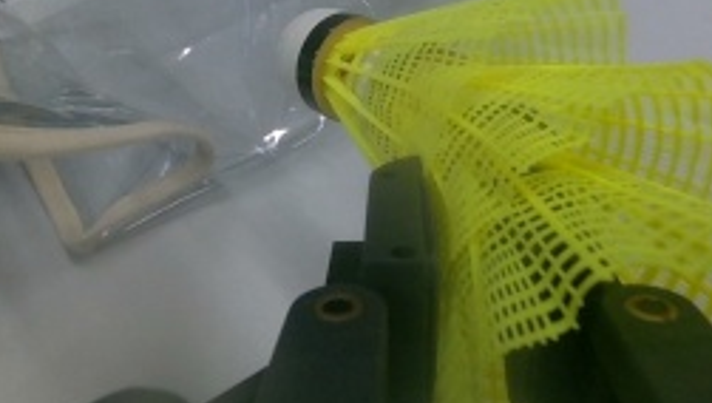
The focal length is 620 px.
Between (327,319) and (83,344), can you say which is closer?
(327,319)

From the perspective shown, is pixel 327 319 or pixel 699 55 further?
pixel 699 55

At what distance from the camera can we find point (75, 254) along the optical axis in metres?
0.268

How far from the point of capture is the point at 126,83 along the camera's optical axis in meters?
0.331

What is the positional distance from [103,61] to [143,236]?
5.33 inches

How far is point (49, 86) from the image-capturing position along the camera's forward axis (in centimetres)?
34.1

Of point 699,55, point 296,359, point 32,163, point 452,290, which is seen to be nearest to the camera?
point 296,359

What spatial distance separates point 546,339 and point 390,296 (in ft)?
0.065

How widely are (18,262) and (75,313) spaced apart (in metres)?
0.044

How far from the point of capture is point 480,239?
3.46 inches

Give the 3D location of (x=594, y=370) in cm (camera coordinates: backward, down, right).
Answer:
(-7.2, 2.0, 2.8)

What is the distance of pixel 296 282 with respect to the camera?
9.30 inches

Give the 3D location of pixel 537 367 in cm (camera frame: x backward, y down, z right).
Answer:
(-7.5, 2.0, 2.2)

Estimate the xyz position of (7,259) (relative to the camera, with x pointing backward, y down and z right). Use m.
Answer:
(-0.274, 0.024, -0.148)

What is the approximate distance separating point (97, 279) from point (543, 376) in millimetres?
221

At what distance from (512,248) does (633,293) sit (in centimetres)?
1.7

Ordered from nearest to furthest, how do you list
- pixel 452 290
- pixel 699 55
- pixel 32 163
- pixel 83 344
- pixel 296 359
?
pixel 296 359 < pixel 452 290 < pixel 83 344 < pixel 699 55 < pixel 32 163

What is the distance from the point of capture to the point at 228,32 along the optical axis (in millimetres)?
344

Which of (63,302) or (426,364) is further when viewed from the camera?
(63,302)

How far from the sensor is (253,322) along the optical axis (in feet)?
0.755

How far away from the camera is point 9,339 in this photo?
0.248 meters

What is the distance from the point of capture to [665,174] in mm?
122
